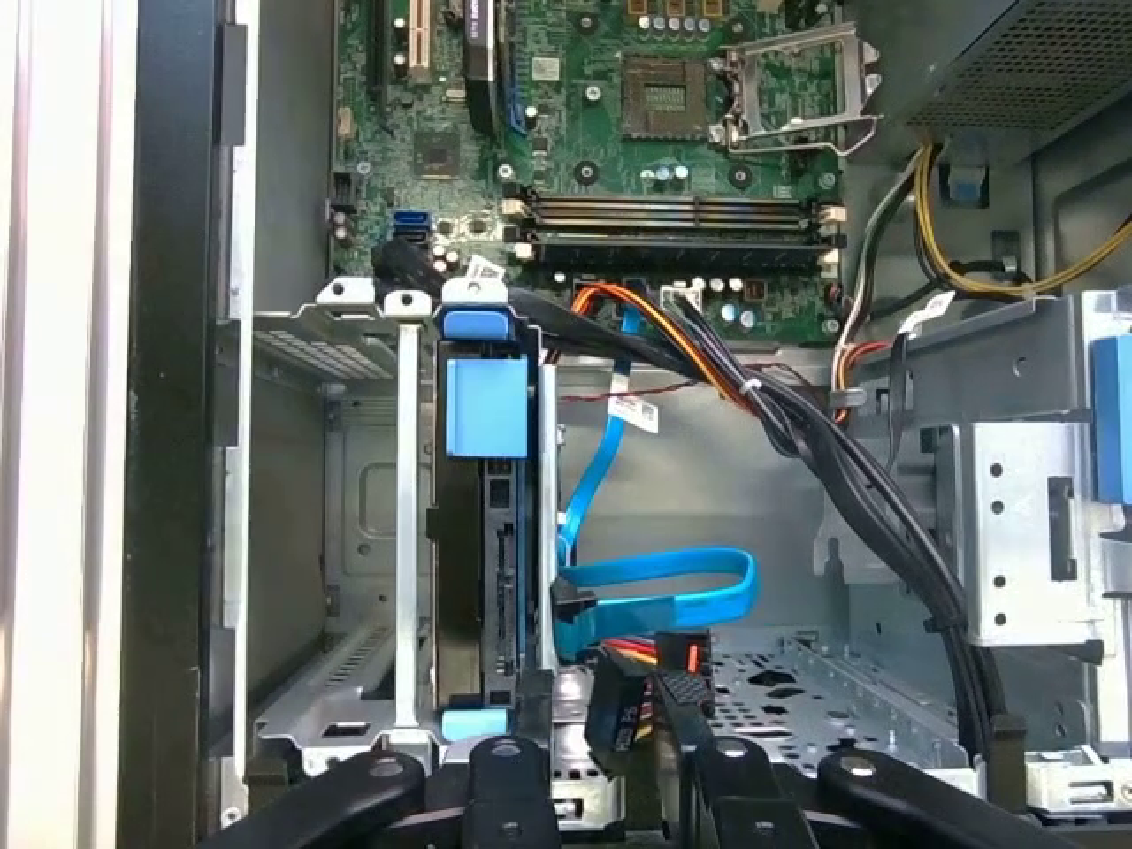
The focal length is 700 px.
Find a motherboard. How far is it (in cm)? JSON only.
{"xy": [536, 137], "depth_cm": 33.3}
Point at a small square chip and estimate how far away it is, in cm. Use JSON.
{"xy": [434, 149], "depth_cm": 32.9}
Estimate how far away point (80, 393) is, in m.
0.33
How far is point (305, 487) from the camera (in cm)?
30.2
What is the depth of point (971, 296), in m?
0.31
